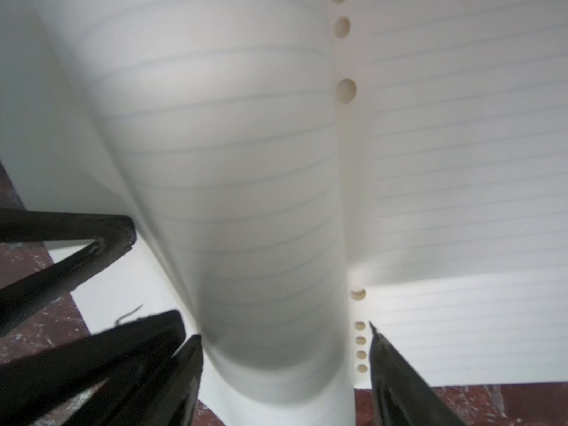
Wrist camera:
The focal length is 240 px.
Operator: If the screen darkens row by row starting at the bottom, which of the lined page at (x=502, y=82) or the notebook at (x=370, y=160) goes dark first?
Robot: the notebook
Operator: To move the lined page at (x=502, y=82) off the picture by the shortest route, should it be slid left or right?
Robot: right
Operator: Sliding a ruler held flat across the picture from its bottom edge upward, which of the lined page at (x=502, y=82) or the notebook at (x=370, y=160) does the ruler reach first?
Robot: the notebook
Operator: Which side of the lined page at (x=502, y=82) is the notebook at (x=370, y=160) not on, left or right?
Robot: right
